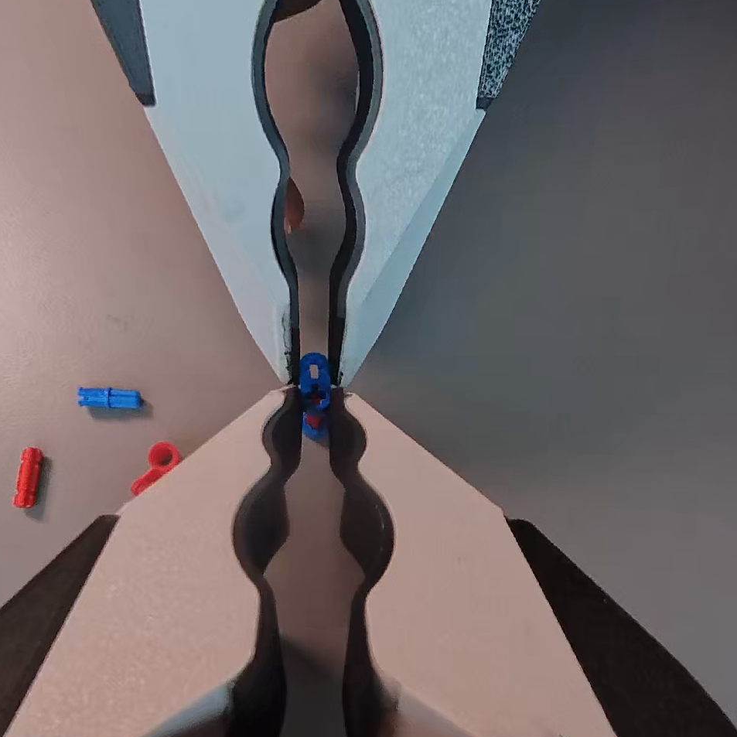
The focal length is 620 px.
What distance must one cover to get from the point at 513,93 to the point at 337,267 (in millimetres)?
112

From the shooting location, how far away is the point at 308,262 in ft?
0.610

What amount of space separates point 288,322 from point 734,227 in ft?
0.466

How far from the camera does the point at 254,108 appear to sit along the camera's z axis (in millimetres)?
121

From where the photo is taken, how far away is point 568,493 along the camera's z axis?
162 millimetres

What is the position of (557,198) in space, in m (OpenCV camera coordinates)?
(0.055, -0.049, 0.202)

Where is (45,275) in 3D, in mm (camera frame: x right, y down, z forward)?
(-93, -26, 178)

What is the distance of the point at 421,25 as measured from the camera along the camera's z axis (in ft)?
0.399

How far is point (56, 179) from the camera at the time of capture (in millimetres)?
192

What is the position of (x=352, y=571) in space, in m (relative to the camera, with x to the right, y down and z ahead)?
(-0.004, 0.051, 0.148)

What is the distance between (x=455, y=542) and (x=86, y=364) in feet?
0.398

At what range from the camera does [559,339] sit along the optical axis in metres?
0.181

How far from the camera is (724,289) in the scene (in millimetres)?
192

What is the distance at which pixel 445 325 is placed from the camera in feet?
0.592

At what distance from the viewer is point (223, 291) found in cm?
18.0
